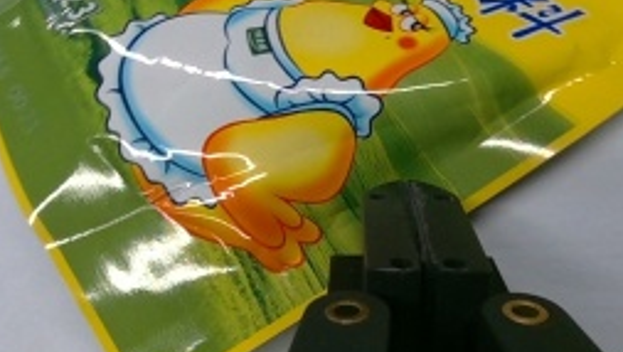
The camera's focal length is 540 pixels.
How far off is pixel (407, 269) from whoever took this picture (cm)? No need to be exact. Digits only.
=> 8
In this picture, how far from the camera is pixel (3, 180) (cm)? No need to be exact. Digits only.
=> 17
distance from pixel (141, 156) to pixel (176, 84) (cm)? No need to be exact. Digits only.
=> 2
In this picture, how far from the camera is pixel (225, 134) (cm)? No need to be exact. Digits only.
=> 15
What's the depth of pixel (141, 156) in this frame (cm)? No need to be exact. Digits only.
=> 15
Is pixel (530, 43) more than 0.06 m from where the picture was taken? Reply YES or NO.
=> YES
